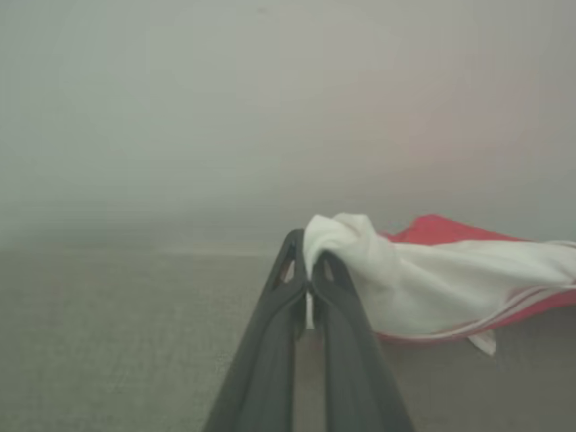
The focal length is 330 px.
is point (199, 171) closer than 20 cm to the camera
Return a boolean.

false

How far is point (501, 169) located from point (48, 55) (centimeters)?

55.2 cm

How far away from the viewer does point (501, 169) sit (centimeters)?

40.4 cm

